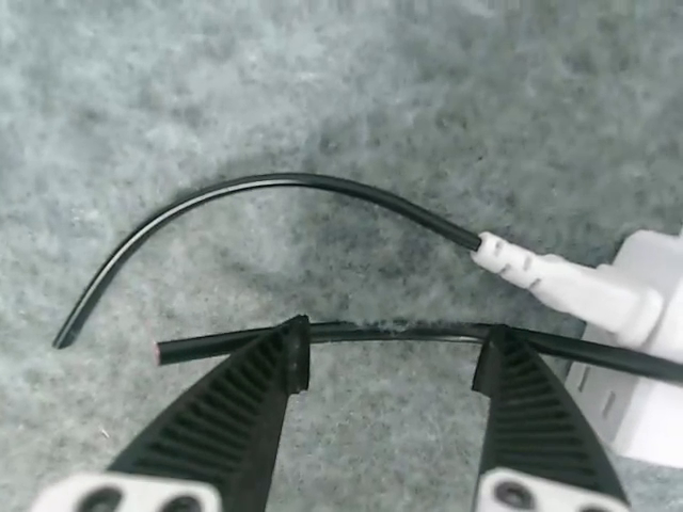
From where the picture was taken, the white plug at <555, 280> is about 0.110 m away.
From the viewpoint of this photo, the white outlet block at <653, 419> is 0.110 m away.
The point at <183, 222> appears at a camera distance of 0.121 m.
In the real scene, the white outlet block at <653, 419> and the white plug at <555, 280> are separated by 0.039 m, point to point.
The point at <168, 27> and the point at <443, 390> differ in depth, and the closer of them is the point at <168, 27>.
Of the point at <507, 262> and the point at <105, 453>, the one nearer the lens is the point at <507, 262>.
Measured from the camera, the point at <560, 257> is 0.124 m away.
